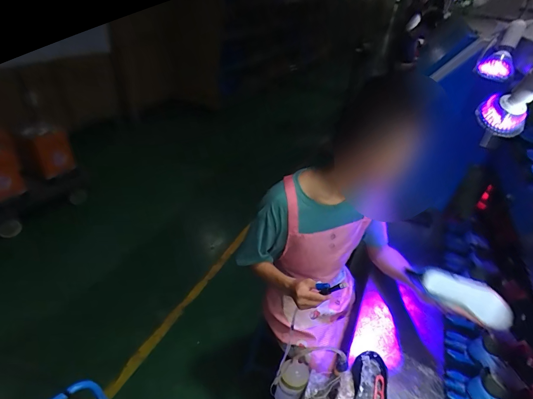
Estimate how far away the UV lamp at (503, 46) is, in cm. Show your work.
Endpoints: (525, 21), (485, 78)
Actual span ≈ 17.3 cm
Span in pixels = √((525 - 485)² + (78 - 21)²) = 70 px
Focal length ≈ 330 px
Distance = focal length · actual span / span in pixels = 330 · 17.3 / 70 = 81.6 cm
